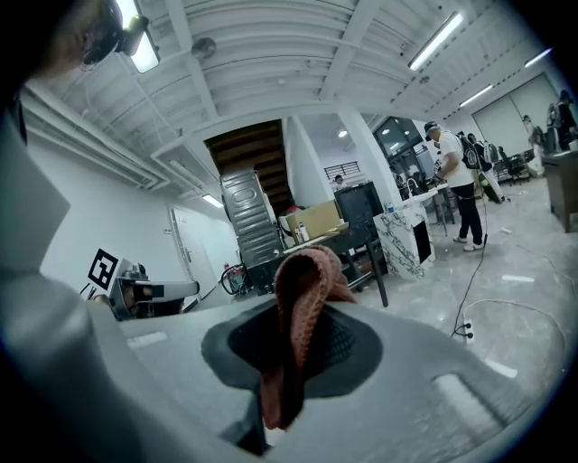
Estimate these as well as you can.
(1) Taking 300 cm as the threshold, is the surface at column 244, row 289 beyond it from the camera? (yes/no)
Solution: no
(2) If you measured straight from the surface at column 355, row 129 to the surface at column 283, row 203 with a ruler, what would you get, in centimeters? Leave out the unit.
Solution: 226.5
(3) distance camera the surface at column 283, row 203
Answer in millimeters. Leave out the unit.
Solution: 3439
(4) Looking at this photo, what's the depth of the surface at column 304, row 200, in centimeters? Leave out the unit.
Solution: 278.1
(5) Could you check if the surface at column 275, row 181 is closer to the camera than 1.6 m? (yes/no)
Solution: no
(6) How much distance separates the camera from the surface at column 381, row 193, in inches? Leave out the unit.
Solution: 73.4
